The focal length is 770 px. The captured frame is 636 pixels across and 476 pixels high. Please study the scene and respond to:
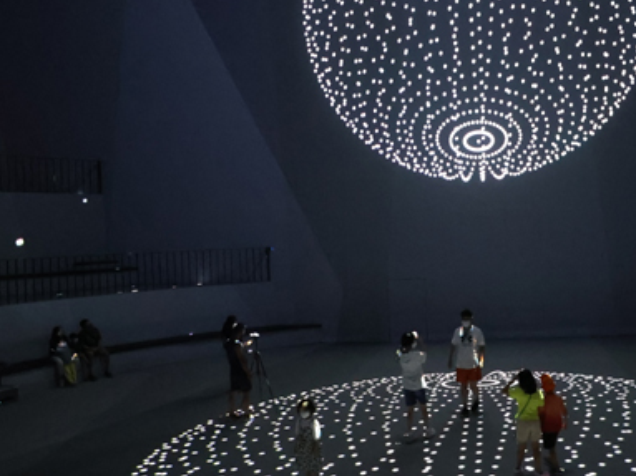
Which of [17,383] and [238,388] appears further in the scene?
[17,383]

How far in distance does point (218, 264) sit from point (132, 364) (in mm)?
3021

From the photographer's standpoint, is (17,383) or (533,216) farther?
(533,216)

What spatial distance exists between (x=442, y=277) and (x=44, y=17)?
9015 millimetres

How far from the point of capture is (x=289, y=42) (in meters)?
14.4

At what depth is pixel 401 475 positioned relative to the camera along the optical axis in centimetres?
640

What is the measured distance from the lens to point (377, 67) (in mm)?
13711

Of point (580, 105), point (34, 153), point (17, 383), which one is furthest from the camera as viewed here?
point (34, 153)

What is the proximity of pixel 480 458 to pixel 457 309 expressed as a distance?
7491 millimetres

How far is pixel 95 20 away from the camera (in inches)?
596

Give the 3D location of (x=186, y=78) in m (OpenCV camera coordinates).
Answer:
(-2.40, -2.99, 14.85)

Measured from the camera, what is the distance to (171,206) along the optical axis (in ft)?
49.3

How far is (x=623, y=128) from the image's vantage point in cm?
1333

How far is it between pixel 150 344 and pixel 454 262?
548 centimetres

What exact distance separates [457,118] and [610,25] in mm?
3191

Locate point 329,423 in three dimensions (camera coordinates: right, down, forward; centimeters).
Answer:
(14, 201, 831)

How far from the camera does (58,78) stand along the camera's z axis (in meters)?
15.4

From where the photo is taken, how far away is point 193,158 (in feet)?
49.0

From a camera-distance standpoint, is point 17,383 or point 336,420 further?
point 17,383

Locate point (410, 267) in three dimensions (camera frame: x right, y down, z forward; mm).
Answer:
(1746, 557, 14172)

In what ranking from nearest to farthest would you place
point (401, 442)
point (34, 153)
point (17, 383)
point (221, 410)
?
1. point (401, 442)
2. point (221, 410)
3. point (17, 383)
4. point (34, 153)

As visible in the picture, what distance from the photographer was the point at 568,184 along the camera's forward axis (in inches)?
534

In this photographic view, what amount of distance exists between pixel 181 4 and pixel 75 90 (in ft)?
8.58
